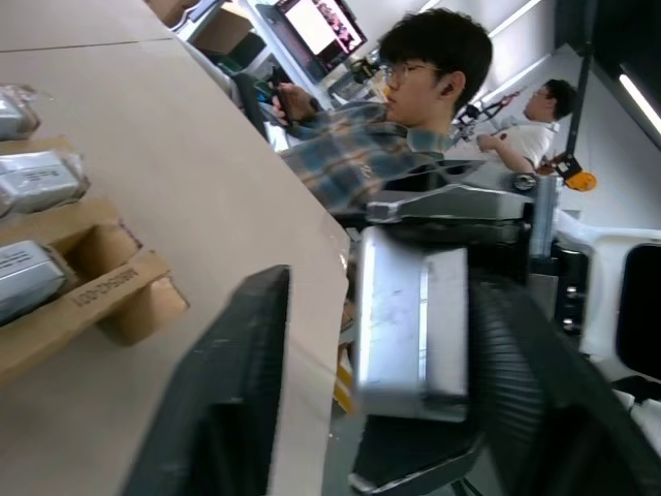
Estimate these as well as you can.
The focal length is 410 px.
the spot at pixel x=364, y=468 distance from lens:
9.0 centimeters
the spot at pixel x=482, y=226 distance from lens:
10.8 centimeters
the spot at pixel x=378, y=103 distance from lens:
103.8 centimeters
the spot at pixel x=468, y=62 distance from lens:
91.3 centimeters
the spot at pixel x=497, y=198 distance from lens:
11.1 centimeters
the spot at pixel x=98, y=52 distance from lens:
38.9 centimeters
